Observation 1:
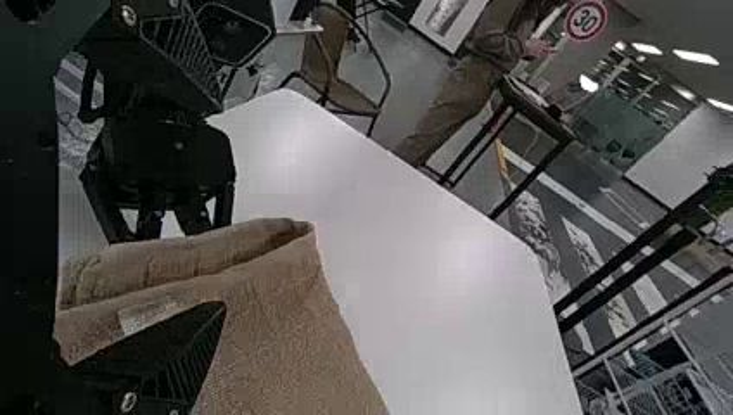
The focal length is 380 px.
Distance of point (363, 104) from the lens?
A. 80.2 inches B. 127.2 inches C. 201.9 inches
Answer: A.
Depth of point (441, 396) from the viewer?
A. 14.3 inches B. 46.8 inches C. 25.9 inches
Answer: A.
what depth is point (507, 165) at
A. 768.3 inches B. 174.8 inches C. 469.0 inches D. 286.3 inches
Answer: B.
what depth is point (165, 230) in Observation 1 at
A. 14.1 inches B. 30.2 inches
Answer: A.
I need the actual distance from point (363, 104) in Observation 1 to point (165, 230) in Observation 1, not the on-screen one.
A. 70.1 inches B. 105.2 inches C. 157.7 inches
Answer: A.
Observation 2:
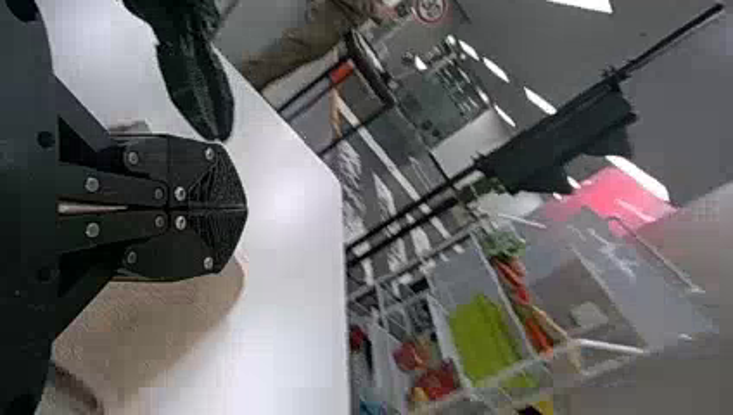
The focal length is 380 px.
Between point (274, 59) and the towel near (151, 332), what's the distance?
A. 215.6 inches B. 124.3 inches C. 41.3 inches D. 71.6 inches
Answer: D.
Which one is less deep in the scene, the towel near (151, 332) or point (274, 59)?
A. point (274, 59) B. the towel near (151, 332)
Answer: B.
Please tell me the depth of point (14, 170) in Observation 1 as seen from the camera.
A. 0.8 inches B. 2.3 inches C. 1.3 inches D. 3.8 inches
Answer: D.
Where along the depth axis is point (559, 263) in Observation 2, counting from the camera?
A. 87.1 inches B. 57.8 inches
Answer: A.
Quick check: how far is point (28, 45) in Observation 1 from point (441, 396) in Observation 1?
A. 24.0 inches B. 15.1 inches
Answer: B.
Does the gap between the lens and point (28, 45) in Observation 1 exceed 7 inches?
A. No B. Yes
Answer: A.
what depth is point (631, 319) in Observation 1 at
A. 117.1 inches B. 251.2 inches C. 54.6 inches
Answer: A.
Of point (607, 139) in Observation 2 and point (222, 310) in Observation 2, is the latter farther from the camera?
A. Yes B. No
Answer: B.
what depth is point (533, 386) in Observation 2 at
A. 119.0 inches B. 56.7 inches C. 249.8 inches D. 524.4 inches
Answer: B.
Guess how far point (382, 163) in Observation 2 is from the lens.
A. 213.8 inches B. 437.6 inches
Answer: A.
